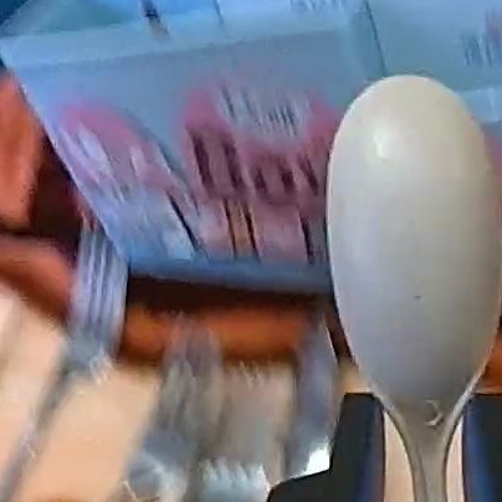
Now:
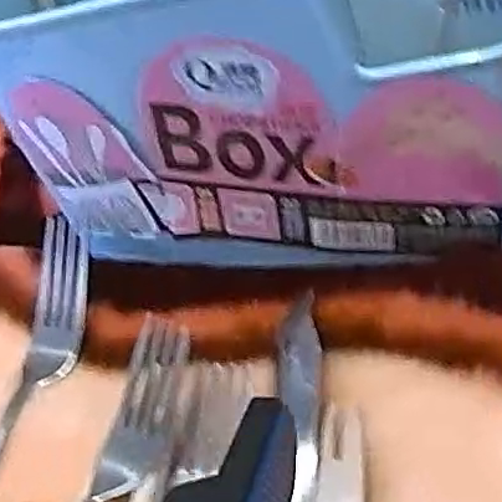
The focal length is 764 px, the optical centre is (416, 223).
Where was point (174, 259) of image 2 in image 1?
[206, 273]
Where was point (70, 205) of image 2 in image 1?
[108, 218]
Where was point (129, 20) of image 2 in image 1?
[172, 47]
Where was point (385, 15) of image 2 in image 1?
[412, 55]
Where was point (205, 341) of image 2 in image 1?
[234, 351]
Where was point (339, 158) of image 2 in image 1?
hidden
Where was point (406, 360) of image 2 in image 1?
hidden
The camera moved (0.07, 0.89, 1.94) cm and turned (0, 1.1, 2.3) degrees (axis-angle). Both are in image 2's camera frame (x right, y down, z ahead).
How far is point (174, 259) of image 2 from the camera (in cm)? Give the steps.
Match in image 1: (206, 273)
Lens distortion: too large to triangulate
Depth ≈ 26.7 cm
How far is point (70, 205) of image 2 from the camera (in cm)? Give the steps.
Match in image 1: (108, 218)
Lens distortion: too large to triangulate
Depth ≈ 26.6 cm
